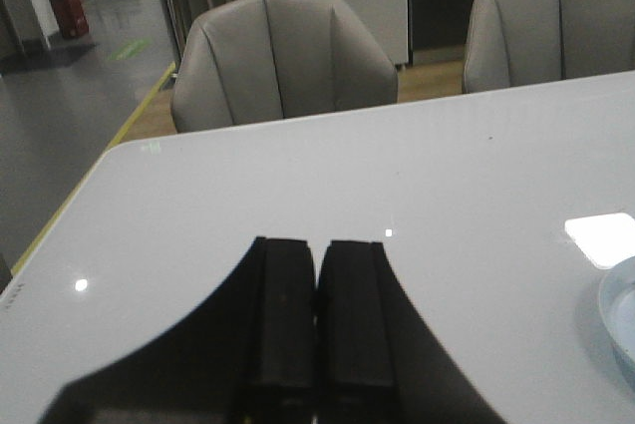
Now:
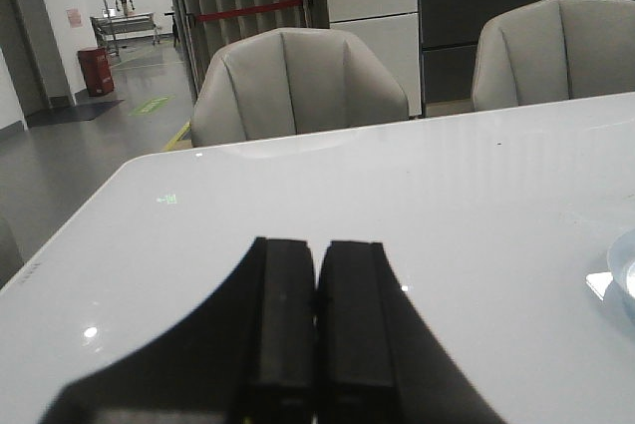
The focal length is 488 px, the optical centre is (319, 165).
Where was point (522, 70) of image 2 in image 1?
[516, 42]
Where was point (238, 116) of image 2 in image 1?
[221, 90]
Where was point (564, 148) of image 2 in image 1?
[556, 143]
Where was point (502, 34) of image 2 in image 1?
[496, 2]
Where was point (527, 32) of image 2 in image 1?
[522, 1]
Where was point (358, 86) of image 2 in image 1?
[346, 58]
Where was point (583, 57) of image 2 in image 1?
[578, 27]
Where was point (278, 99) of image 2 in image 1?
[262, 71]
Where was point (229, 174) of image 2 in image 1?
[215, 168]
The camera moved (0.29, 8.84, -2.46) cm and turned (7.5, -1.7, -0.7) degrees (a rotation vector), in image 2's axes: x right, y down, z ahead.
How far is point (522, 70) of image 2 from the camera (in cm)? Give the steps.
Match in image 1: (516, 42)
Lens distortion: small
With the camera's turn undone = (516, 42) rotated by (-7.5, 1.7, 0.7) degrees = (529, 109)
Disparity in y = 109 - 70 = 39 px
Pixels from centre = 109 - 165 = -56 px
Depth = (focal length * move down - pixels from centre * move ahead) / disparity = (488 * 8.84 - (-56) * (-2.46)) / 39 = (4313.92 - 137.76) / 39 = 4176.16 / 39 = 107.1 cm
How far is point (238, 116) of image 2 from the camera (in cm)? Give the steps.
Match in image 1: (221, 90)
Lens distortion: small
With the camera's turn undone = (221, 90) rotated by (-7.5, 1.7, 0.7) degrees = (238, 154)
Disparity in y = 154 - 116 = 38 px
Pixels from centre = 154 - 165 = -11 px
Depth = (focal length * move down - pixels from centre * move ahead) / disparity = (488 * 8.84 - (-11) * (-2.46)) / 38 = (4313.92 - 27.06) / 38 = 4286.86 / 38 = 112.8 cm
